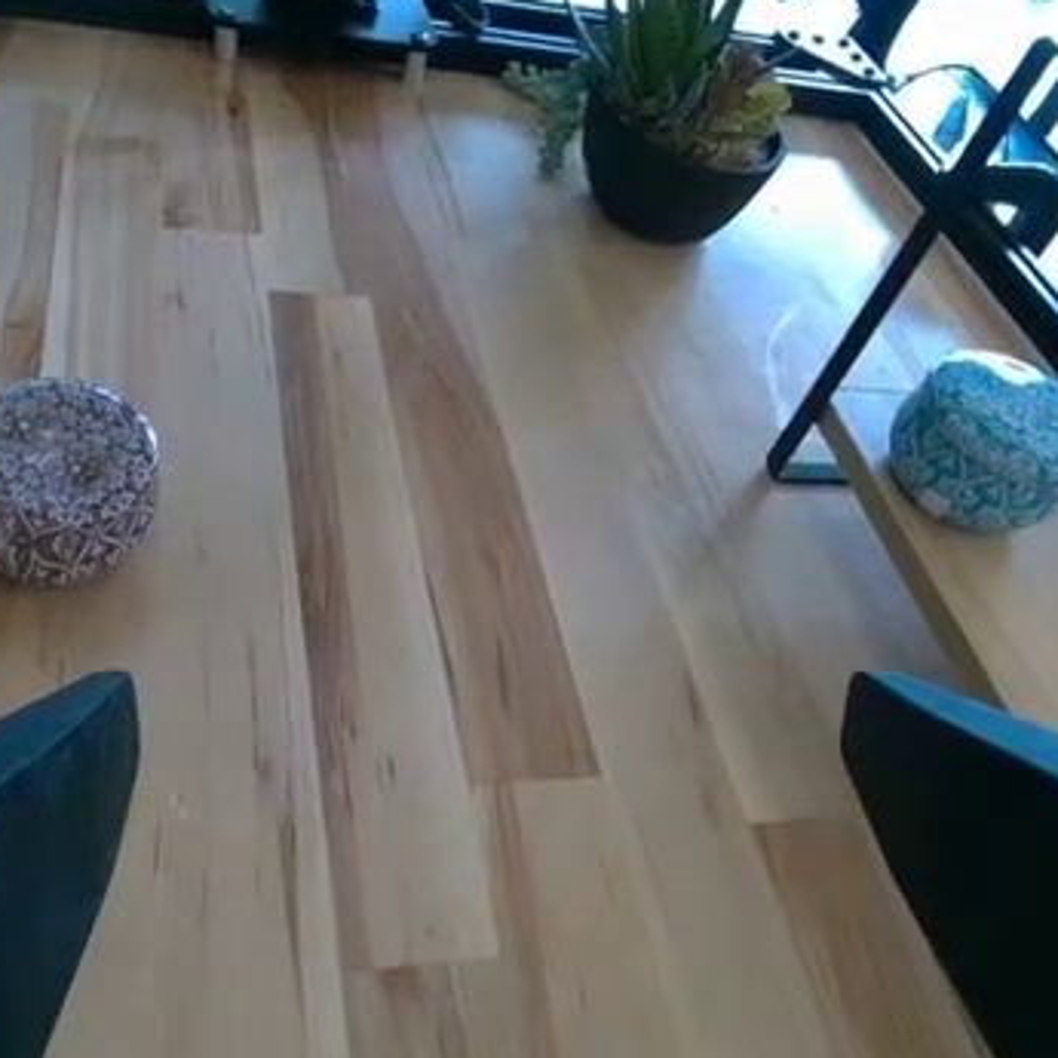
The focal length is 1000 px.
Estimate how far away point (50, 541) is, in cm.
28.6
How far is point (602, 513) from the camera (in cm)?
38.4
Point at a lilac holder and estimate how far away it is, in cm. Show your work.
Pixel: (56, 473)
Edge pixels: (50, 378), (50, 587)
Apparent span = 587 − 378 = 209 px
Real span ≈ 6.6 cm
Depth = focal length × real span ÷ apparent span = 1000 × 6.6 ÷ 209 = 31.6 cm
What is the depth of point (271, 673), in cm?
31.0
